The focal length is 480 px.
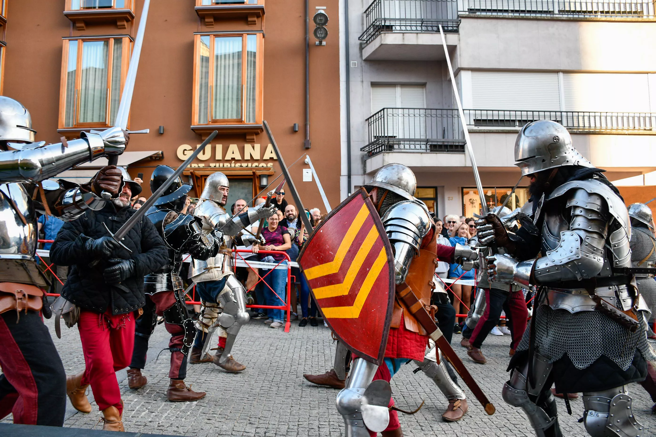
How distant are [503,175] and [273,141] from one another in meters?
10.1

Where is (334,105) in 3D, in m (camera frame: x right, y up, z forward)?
(0.16, 2.78, 11.73)

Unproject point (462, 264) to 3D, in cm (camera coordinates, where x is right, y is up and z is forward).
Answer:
(170, -58, 607)

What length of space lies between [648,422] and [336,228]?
281cm

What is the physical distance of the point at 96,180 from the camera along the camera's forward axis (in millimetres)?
2859

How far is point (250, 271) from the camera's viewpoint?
7.46 metres

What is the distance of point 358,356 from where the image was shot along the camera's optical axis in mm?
2215

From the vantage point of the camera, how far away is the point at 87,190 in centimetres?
287

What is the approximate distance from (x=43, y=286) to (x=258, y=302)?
17.9 ft

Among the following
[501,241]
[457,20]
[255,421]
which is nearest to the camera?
[501,241]

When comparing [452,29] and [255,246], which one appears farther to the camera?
[452,29]

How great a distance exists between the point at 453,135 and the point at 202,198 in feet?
27.6

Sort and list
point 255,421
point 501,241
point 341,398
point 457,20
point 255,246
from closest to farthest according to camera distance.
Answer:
point 341,398 → point 501,241 → point 255,421 → point 255,246 → point 457,20

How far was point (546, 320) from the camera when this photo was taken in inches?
97.6

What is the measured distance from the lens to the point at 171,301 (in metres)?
3.93

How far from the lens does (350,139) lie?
1169 cm

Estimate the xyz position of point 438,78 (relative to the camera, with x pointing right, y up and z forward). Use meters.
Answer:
(2.77, 3.53, 12.02)

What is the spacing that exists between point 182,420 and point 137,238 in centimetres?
127

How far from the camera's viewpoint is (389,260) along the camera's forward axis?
2.09 metres

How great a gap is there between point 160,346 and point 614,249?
4792 millimetres

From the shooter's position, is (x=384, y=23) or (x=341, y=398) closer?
(x=341, y=398)

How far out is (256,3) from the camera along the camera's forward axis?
1173 cm

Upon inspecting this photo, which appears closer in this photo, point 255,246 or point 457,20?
point 255,246
